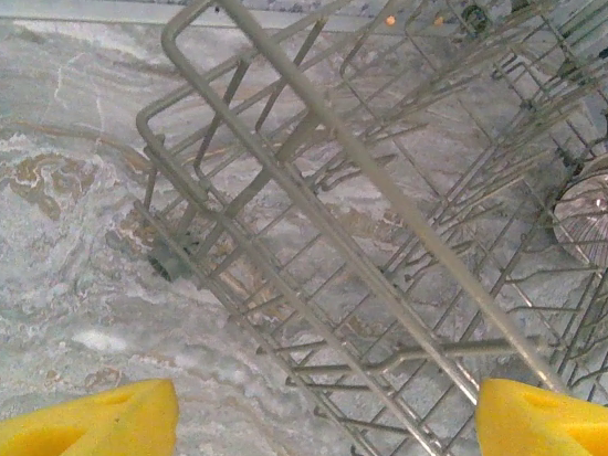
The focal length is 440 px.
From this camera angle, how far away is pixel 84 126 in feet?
1.095

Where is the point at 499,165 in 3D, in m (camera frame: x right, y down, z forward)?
(0.227, -0.073, 0.497)

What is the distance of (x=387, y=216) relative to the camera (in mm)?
416

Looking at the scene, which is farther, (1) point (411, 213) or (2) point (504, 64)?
(2) point (504, 64)

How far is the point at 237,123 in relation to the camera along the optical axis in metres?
0.142

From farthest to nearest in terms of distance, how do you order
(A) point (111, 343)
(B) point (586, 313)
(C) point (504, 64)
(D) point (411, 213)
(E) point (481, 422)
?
(C) point (504, 64), (B) point (586, 313), (A) point (111, 343), (D) point (411, 213), (E) point (481, 422)

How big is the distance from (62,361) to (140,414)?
24.6 cm

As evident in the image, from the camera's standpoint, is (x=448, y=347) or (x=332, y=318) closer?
(x=448, y=347)

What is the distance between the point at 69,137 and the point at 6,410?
0.618 ft

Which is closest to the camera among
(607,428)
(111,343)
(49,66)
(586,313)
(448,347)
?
(607,428)

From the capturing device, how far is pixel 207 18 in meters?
0.423

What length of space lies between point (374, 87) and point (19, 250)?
1.159 ft

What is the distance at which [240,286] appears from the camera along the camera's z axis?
34.1 centimetres

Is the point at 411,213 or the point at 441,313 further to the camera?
the point at 441,313

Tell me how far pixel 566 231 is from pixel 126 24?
0.484m

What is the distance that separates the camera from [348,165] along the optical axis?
41.6cm

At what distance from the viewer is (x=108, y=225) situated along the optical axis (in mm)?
318

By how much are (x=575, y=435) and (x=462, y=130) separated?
0.473 metres

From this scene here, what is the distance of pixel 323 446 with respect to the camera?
326 millimetres

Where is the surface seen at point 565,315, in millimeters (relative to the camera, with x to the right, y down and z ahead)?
(293, 98, 468)

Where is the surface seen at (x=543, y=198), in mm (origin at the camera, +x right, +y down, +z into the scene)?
(288, -36, 510)

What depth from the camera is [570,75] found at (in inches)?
19.88

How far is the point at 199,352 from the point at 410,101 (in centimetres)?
34.0
